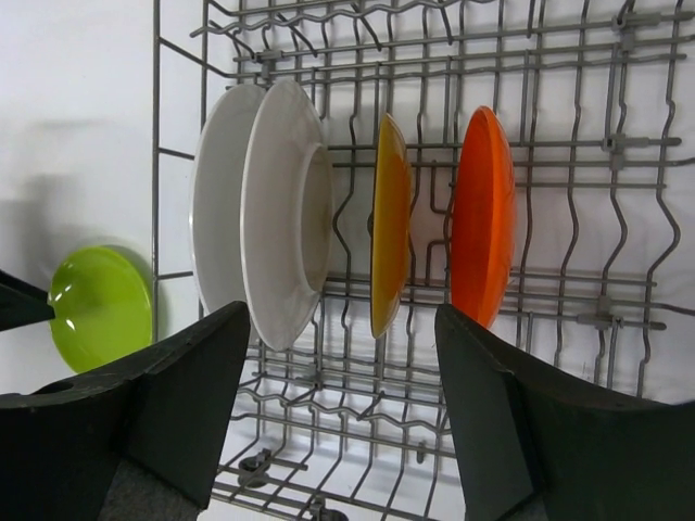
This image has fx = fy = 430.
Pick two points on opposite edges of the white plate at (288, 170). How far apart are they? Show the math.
Actual size ≈ 16.7 cm
Edge pixels: (286, 80), (286, 347)
Apparent size = 347 - 80 = 267 px
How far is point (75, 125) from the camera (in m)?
0.467
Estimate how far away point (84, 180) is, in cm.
46.8
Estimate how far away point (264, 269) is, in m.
0.227
